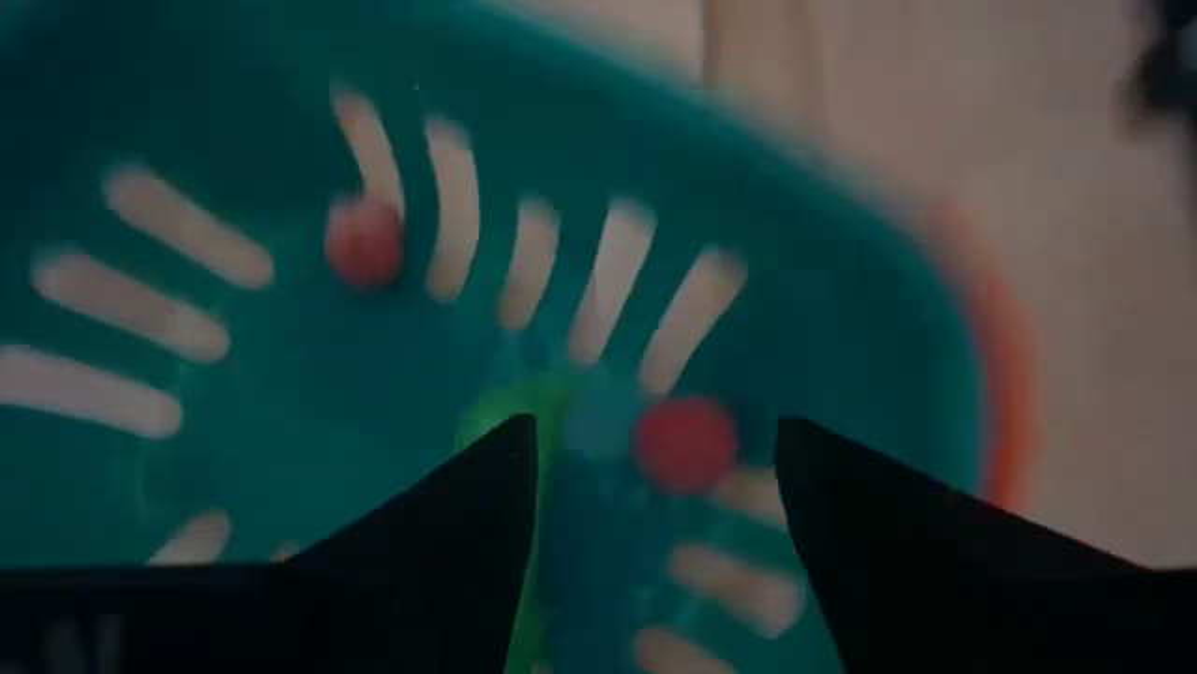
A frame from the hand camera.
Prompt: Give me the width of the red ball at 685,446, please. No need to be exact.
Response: ~3 centimeters

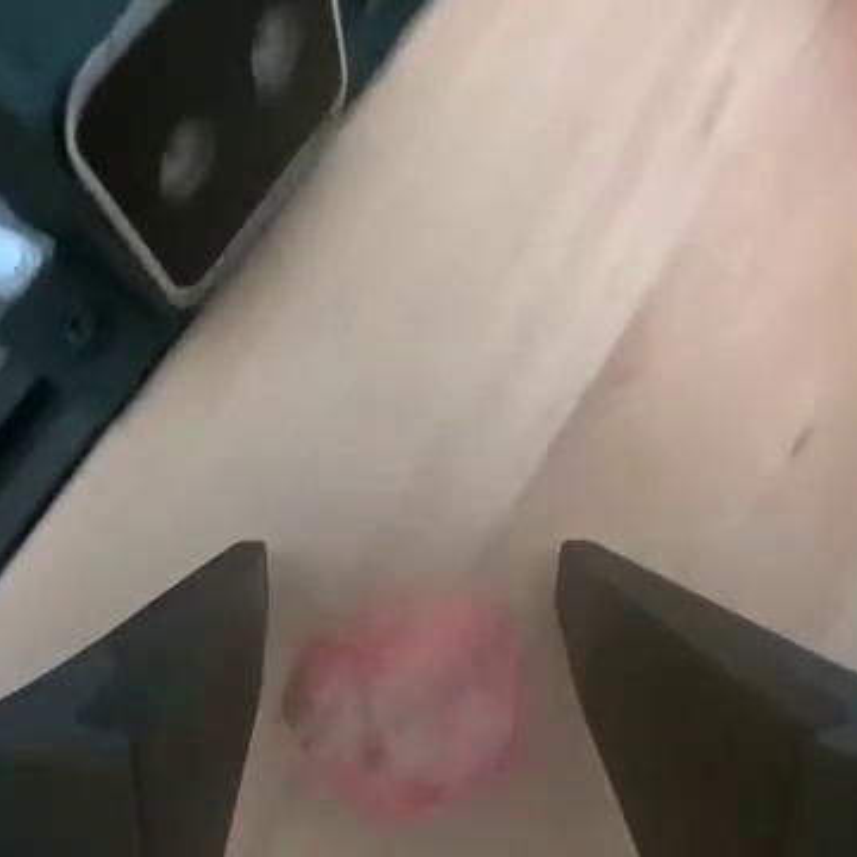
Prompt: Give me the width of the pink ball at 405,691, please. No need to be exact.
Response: ~3 centimeters

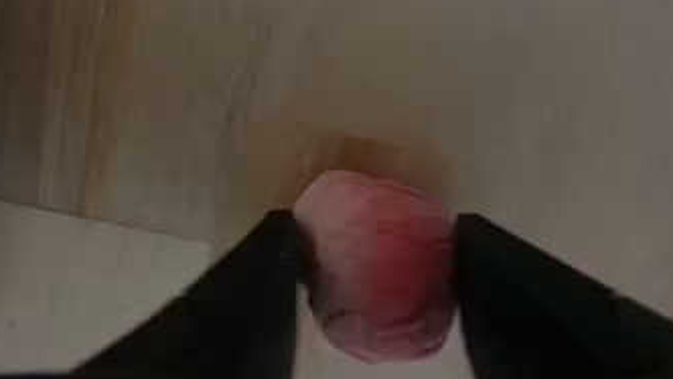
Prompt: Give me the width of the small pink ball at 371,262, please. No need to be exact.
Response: ~2 centimeters

